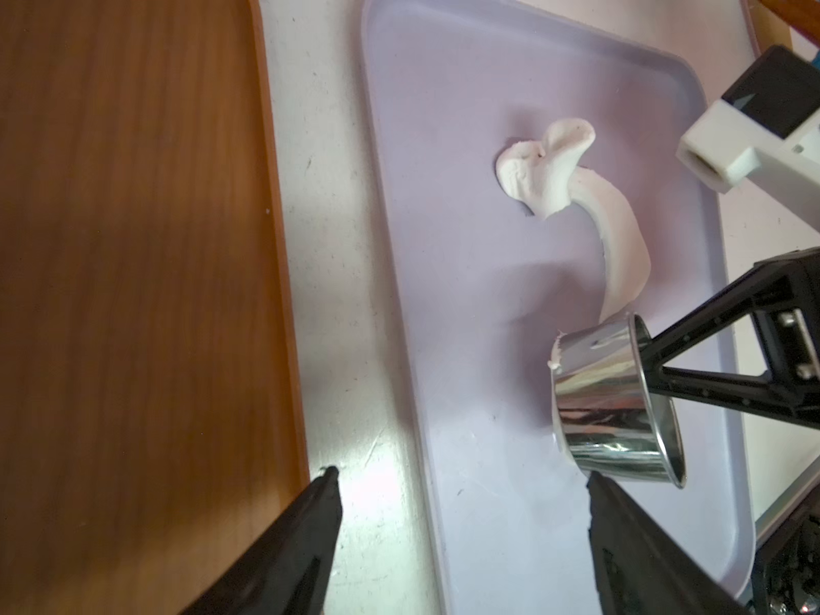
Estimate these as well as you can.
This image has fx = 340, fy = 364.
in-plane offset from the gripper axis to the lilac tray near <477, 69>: Right: 0.9 centimeters, up: 10.8 centimeters
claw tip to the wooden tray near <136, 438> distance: 10.3 centimeters
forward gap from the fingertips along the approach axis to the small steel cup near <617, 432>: 4.2 centimeters
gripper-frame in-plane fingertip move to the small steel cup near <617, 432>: Right: 6.5 centimeters, down: 2.1 centimeters
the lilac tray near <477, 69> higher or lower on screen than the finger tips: Higher
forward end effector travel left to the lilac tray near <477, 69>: 14.4 centimeters
